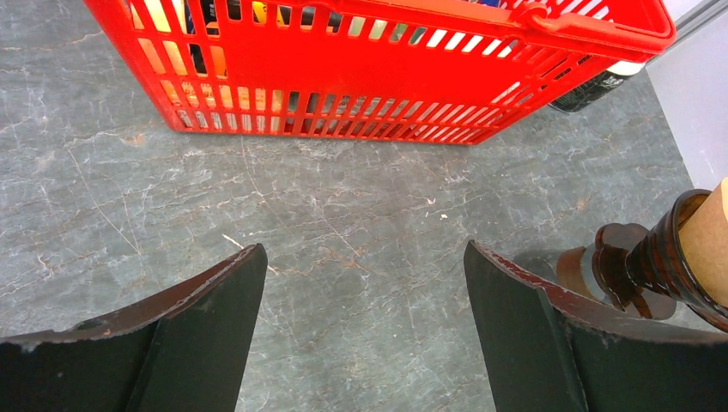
Question: Is the gripper pointing at the red basket at [357, 77] tightly enough, meaning within 1 inch?
Answer: nope

Question: Is the brown coffee filter at [704, 232] on the left or right of the gripper as seen in the photo?
Answer: right

Question: How far does the arm still need to advance before the fingertips are even with the brown coffee filter at [704, 232] in inches? Just the number.
Answer: 2.7

Question: How far does the hand need to go straight ahead to be even with the red basket at [357, 77] in inches? Just the number.
Answer: 8.0

